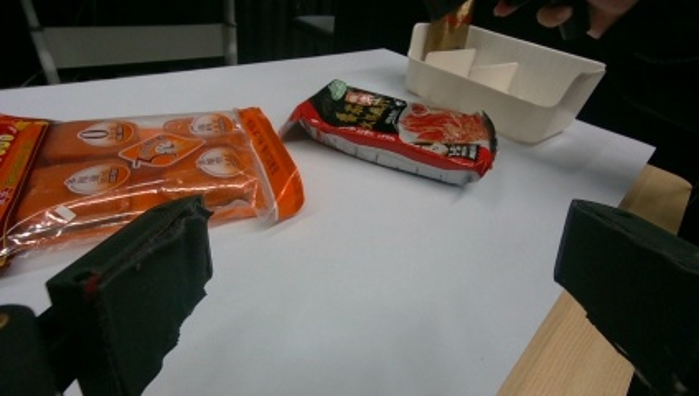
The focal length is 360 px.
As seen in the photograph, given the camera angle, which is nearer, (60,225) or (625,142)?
(60,225)

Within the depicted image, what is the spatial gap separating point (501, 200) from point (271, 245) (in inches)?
8.43

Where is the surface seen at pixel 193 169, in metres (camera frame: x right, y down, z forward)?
(-0.108, -0.020, 0.249)

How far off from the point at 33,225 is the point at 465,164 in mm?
303

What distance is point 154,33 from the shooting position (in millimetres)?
1535

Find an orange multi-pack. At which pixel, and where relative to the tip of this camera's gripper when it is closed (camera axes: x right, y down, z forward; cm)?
(155, 165), offset (-14.6, -2.9, 13.8)

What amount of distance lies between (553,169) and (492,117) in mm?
98

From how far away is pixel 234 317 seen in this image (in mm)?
189

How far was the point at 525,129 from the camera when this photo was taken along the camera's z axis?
424 mm

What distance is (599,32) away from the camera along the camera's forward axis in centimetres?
31.9

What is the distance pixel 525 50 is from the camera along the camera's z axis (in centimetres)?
50.9

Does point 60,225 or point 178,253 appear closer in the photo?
point 178,253

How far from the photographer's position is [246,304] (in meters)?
0.197

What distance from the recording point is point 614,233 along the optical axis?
0.217ft

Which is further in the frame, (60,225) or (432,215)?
(432,215)

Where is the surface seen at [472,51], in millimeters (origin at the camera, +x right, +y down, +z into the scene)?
(193, -226, 552)

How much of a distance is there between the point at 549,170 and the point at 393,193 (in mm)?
203

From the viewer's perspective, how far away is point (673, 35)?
0.289 meters
